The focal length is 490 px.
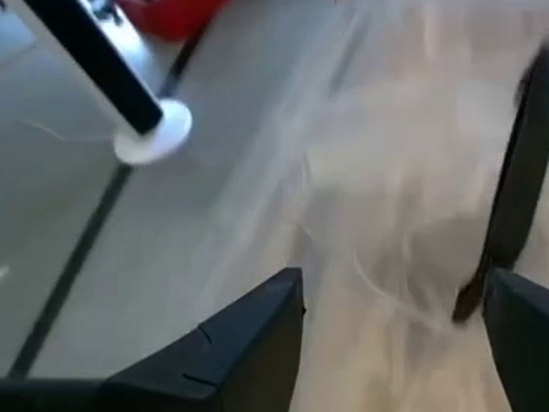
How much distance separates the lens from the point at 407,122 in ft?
1.32

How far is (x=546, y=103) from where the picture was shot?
0.18 metres

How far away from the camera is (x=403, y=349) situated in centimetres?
30.1

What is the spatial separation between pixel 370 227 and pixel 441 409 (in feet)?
0.45

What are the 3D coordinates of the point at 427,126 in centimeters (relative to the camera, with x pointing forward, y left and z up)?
(39.3, -12.7, 6.6)

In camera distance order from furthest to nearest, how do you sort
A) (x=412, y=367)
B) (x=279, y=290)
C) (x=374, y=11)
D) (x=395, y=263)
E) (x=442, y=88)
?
(x=374, y=11) > (x=442, y=88) > (x=395, y=263) > (x=412, y=367) > (x=279, y=290)

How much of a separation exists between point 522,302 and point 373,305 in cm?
25.0

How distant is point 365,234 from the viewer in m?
0.36

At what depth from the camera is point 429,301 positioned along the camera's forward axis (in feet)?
1.02

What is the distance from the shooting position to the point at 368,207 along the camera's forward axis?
0.37 meters

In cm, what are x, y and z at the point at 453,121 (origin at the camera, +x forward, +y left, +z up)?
(38.5, -14.7, 6.9)

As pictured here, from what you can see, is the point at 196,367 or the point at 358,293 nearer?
the point at 196,367

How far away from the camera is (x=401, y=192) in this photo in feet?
1.20

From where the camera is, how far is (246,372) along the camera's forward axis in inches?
2.68

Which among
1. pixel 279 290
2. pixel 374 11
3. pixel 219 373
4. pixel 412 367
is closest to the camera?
pixel 219 373

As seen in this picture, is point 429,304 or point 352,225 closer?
point 429,304

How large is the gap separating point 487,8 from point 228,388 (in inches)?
19.02

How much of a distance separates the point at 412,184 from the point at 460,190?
37 millimetres

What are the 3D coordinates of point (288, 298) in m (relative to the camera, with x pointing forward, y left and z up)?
(0.090, -0.003, -0.017)

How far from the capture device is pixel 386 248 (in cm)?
34.4

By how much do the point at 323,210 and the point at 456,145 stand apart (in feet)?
0.38

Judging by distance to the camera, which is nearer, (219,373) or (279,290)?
(219,373)

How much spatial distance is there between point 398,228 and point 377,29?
23.5 centimetres
